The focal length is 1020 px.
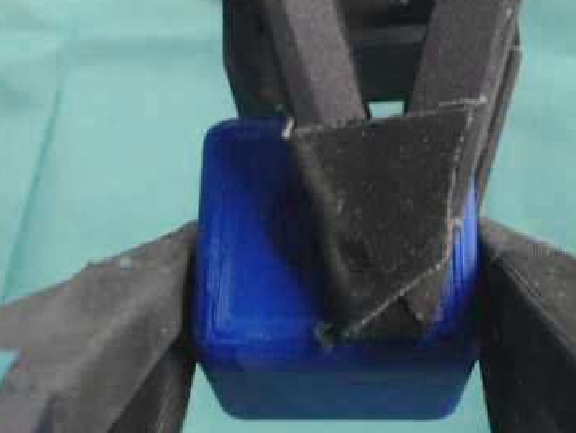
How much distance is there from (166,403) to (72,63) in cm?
45.4

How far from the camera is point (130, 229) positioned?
0.507m

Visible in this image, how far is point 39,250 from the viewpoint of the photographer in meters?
0.499

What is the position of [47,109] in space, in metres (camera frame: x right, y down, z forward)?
(-0.130, -0.058, 0.553)

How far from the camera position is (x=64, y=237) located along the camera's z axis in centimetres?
50.4

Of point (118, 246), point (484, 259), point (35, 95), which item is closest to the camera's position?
point (484, 259)

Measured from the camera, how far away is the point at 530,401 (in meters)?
0.137

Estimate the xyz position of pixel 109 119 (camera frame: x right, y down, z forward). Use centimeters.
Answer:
(-9.6, -5.2, 54.9)

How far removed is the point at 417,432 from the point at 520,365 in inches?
12.59

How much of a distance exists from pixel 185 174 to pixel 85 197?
5.2 centimetres

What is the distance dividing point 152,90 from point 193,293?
418 millimetres

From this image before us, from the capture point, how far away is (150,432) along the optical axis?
0.140 meters

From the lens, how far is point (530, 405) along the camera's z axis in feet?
0.450

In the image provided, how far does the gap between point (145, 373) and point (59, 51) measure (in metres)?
0.476

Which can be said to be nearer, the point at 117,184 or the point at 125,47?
the point at 117,184

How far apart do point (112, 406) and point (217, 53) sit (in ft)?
1.564

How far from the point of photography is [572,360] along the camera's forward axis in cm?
11.0

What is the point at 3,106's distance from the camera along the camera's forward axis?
1.817ft

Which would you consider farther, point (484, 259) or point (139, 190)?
point (139, 190)

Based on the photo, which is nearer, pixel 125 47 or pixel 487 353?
pixel 487 353

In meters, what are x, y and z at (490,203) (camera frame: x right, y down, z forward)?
(0.104, -0.007, 0.520)

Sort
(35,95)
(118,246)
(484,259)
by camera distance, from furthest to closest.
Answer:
(35,95), (118,246), (484,259)

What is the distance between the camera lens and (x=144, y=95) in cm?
56.0
